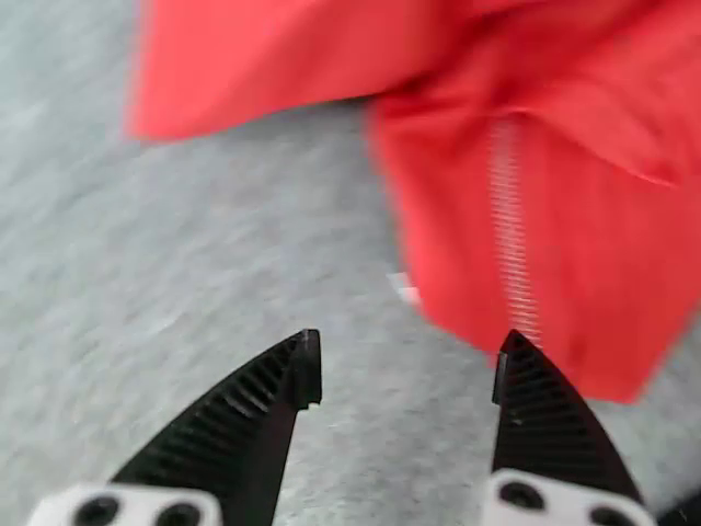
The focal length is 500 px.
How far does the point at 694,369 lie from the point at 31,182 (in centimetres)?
27.5

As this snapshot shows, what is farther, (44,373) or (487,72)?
(44,373)

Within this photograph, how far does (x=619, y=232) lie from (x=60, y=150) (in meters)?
0.219

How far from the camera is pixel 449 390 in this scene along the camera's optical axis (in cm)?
20.6

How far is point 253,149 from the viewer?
193mm

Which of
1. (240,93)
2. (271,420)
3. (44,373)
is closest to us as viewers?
(271,420)

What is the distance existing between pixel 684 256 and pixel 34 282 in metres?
0.258

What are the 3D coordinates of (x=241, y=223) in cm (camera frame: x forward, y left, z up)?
(19.9, 3.9, 1.4)

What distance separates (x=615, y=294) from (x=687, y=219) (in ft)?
0.124

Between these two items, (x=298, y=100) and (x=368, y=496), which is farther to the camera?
(x=368, y=496)

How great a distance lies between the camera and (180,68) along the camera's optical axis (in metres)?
0.186

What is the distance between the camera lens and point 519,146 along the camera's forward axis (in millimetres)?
188

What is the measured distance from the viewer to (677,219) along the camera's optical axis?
7.44 inches

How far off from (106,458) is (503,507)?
0.200 meters

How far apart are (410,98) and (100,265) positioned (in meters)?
0.140

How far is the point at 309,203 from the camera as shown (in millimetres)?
196

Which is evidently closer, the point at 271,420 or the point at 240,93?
the point at 271,420

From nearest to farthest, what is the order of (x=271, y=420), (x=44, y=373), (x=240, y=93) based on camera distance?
(x=271, y=420) → (x=240, y=93) → (x=44, y=373)

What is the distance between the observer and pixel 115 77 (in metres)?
0.192

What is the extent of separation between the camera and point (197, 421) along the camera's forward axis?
9.5cm

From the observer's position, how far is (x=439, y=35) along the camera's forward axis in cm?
17.6

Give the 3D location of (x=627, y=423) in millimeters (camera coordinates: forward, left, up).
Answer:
(204, -118, -67)

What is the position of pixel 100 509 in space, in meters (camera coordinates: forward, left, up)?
(0.073, 0.035, -0.037)
